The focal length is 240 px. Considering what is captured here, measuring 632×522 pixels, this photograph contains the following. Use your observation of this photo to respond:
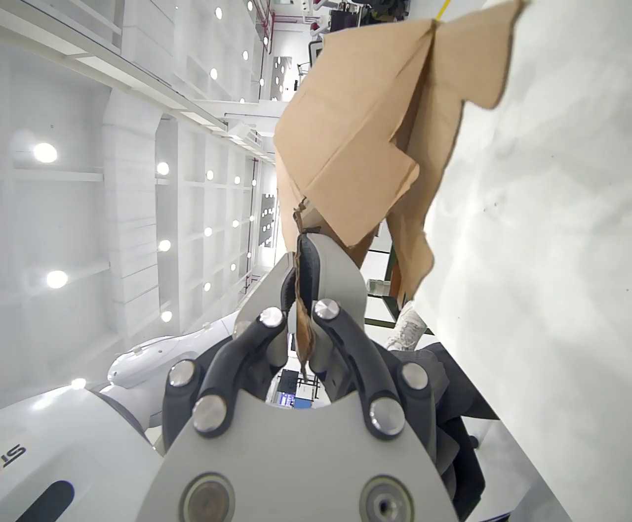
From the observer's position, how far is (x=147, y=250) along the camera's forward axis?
3.999 m

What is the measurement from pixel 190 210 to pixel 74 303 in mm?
2395

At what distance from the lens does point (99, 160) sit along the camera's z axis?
3441 millimetres

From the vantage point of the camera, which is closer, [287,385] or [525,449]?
[525,449]

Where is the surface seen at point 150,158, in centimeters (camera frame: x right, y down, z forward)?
(-268.9, -153.1, 399.5)

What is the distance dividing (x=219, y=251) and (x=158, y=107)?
3020 mm

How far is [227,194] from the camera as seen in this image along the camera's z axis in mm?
5674

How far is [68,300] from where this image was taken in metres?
3.132

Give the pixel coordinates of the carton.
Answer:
(355, 128)

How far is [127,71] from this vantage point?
3.058 meters

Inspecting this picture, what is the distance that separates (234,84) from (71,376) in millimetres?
6427

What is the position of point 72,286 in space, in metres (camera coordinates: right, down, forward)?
(-3.321, 0.565, 3.171)

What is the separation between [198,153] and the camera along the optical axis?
483.1 centimetres

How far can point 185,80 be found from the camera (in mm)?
4274

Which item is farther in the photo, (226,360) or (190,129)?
(190,129)

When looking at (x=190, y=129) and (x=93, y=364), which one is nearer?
(x=93, y=364)

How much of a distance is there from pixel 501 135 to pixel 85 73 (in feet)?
15.204

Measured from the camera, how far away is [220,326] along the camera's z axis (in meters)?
0.443
